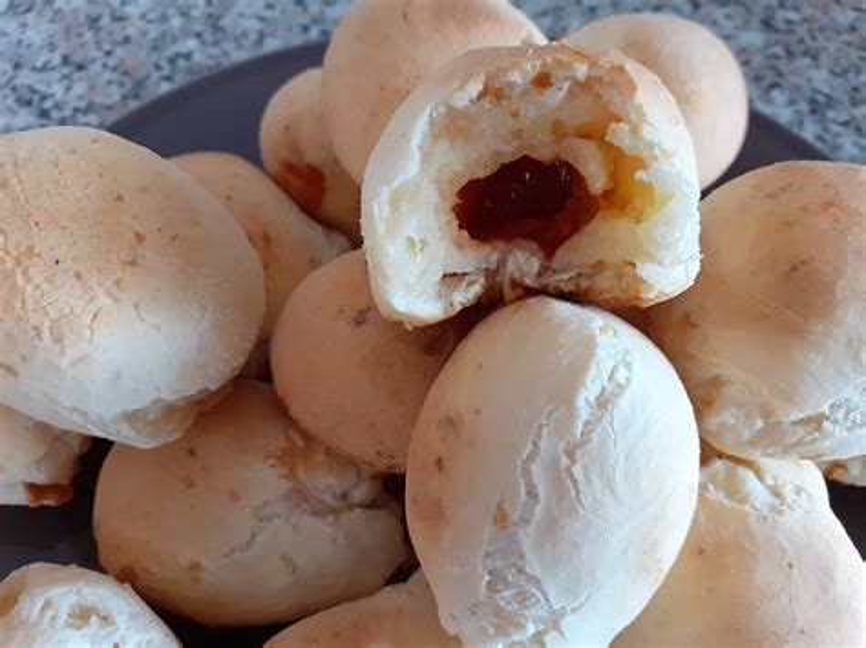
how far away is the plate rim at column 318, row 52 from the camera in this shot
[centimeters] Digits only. 39.6
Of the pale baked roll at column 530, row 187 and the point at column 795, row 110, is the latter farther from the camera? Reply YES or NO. YES
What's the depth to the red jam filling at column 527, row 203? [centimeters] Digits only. 27.3
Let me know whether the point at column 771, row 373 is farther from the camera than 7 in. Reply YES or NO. YES
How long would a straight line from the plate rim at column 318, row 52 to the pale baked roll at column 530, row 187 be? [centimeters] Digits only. 13.9
